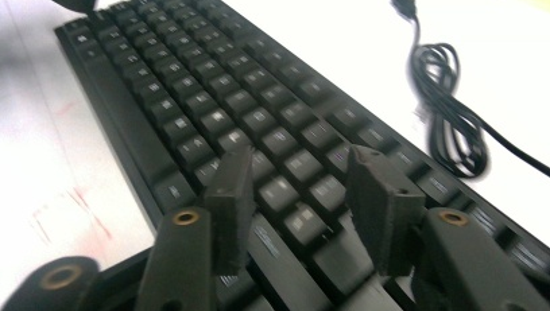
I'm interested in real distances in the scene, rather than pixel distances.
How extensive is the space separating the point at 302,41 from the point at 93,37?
0.535 ft

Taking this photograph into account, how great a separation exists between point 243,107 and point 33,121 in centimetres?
14.7

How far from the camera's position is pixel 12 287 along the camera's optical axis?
134 mm

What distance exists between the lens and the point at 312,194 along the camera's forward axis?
135mm

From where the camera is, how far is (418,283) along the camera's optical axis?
72mm

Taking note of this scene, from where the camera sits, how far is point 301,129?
159 mm

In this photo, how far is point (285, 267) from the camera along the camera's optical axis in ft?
0.386

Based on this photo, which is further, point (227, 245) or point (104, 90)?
point (104, 90)

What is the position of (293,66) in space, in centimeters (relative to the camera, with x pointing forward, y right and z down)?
(18.7, 1.2, -5.7)

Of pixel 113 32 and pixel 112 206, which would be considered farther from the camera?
pixel 113 32

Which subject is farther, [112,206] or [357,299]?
[112,206]

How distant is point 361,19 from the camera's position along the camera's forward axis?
258 mm

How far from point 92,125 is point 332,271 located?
6.86 inches

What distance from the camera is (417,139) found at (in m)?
0.181

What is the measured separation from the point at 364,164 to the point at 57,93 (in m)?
0.227

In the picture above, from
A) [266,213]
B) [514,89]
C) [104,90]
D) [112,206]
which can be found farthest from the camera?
[514,89]

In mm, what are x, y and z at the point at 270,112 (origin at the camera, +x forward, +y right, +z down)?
(170, -3, -25)

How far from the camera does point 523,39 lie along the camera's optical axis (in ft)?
0.784

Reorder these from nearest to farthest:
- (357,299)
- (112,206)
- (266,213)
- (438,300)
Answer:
1. (438,300)
2. (357,299)
3. (266,213)
4. (112,206)

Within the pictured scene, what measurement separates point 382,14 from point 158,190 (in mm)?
244

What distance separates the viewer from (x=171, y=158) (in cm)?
15.1

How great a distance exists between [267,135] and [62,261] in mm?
110

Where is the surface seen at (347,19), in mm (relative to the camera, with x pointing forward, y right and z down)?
(258, 64, -121)
